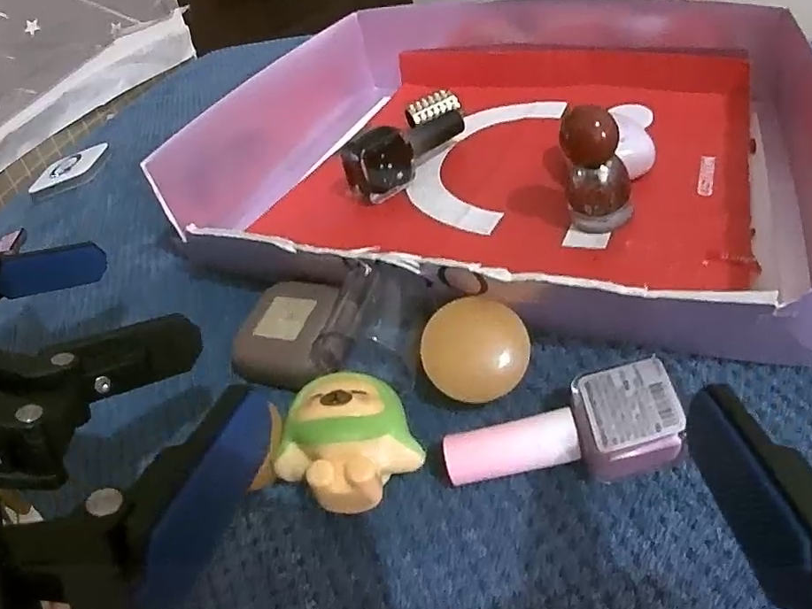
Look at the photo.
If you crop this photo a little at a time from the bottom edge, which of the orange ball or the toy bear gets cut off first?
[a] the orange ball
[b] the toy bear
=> b
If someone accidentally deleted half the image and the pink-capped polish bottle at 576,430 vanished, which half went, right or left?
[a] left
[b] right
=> b
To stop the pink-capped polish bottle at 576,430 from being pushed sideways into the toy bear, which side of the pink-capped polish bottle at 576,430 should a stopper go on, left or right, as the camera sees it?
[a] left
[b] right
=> a
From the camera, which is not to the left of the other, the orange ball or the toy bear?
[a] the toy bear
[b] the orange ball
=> b
